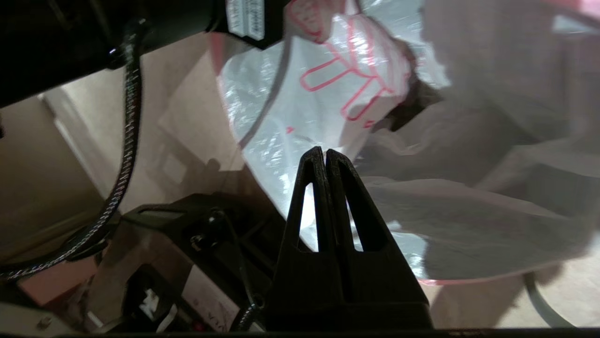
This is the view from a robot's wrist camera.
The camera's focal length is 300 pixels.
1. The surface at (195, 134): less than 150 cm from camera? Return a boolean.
true
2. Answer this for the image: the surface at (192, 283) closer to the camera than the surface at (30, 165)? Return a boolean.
true
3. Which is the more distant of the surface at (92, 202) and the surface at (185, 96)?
My answer is the surface at (92, 202).
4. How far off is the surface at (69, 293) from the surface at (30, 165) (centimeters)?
The distance is about 42.2 cm.
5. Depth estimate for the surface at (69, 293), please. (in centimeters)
Depth: 97.2 cm.
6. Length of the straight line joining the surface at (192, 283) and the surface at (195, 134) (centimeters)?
Looks like 36.1 cm.
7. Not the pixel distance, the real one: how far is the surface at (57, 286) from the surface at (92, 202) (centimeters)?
27.6 cm
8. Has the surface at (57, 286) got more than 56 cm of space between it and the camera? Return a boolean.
true
